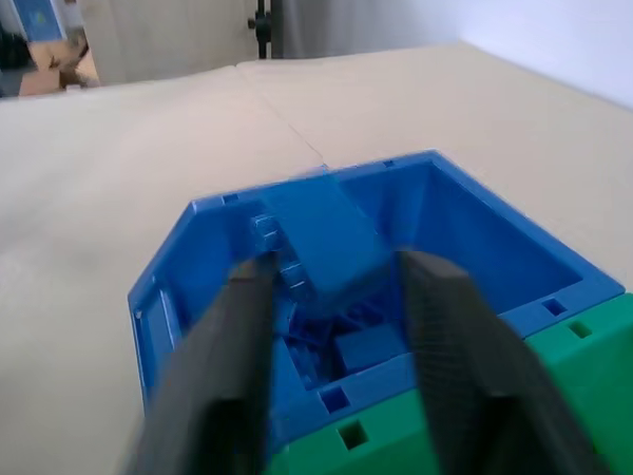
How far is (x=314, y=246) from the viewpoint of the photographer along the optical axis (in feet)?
0.339

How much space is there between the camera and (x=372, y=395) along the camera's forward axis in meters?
0.116

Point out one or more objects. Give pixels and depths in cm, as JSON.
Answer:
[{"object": "tilted blue block", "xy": [324, 241], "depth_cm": 10.5}]

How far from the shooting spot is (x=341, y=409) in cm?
11.5

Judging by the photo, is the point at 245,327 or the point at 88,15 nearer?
the point at 245,327

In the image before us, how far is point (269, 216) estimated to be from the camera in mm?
110

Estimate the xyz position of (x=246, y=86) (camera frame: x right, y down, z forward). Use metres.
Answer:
(-0.096, -0.209, 0.569)

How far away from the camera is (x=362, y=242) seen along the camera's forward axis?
10.6 centimetres

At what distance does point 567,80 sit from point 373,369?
0.621 metres

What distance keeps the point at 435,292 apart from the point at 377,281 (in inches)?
1.12

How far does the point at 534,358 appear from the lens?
0.064 metres

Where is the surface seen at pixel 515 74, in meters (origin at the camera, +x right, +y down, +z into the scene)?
(0.297, -0.244, 0.613)

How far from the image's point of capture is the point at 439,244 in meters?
0.233

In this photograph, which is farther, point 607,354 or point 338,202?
point 607,354

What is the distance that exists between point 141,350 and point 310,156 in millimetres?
272

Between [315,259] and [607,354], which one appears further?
[607,354]

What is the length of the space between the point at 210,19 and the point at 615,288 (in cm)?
96.3

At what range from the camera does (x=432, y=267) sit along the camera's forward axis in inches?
3.39
